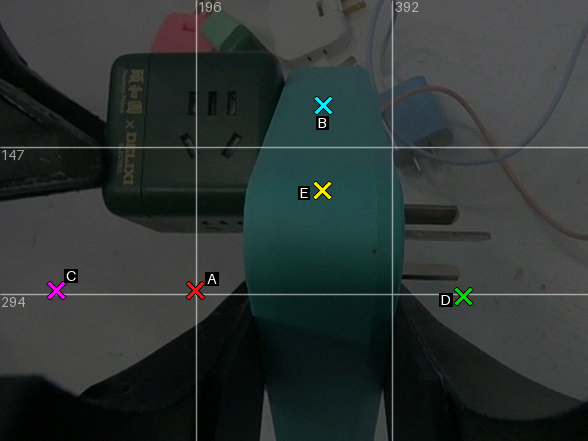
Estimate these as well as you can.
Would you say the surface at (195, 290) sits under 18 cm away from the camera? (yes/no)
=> no
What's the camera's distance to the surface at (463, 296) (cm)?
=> Its depth is about 31.4 cm.
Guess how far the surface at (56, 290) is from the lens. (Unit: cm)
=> The surface at (56, 290) sits about 45.6 cm away.
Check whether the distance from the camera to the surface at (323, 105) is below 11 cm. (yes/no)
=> no
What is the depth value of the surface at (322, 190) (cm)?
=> Roughly 10.3 cm.
